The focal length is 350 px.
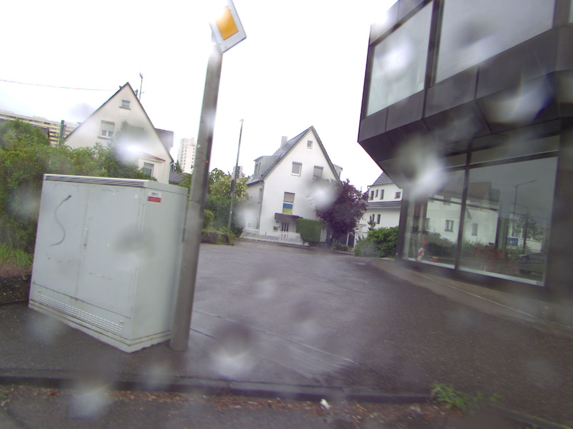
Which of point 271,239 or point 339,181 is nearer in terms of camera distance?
point 271,239

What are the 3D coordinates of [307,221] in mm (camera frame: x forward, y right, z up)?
(31403, 1817, -622)

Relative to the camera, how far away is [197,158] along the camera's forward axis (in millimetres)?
3346

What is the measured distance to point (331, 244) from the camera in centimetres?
3327

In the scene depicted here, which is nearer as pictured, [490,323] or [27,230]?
[27,230]

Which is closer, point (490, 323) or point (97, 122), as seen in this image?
point (490, 323)

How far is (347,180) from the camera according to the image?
35.3m

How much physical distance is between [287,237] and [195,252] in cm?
2783

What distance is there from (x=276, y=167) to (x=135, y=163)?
41.3ft

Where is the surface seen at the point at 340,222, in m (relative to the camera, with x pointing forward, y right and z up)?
(32.04, 4.86, -0.73)

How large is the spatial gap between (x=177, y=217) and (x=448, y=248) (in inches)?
556

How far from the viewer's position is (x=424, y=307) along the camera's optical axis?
250 inches

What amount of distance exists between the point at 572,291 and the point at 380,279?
3553 millimetres

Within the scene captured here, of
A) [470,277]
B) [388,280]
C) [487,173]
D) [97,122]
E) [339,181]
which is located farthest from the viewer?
[339,181]

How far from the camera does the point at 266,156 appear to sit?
35.8 meters

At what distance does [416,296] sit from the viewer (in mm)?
7083

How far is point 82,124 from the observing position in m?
28.5

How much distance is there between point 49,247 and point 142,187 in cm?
2496

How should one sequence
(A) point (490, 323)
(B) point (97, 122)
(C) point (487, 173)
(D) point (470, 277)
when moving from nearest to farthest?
(A) point (490, 323), (D) point (470, 277), (C) point (487, 173), (B) point (97, 122)

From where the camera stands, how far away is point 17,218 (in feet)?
15.0

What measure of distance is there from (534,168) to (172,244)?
11.5 m

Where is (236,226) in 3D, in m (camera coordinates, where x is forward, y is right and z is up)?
(29.21, -4.19, -0.98)

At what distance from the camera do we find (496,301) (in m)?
7.22
